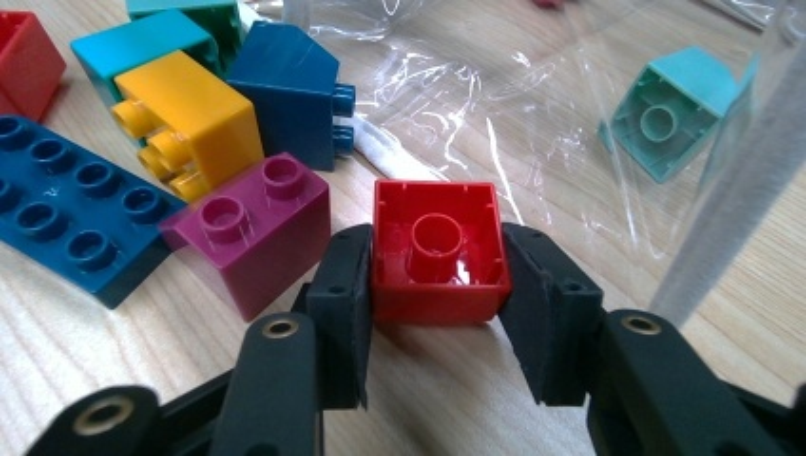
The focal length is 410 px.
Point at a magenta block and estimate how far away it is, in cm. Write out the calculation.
Location: (253, 232)
Edges: (213, 266), (317, 174)
Span in pixels = sqrt((317 - 213)^2 + (266 - 174)^2) = 139 px
True span ≈ 3.2 cm
Depth = focal length * true span / span in pixels = 410 * 3.2 / 139 = 9.4 cm
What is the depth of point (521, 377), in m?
0.107
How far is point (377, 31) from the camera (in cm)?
18.3
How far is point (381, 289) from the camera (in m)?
0.082
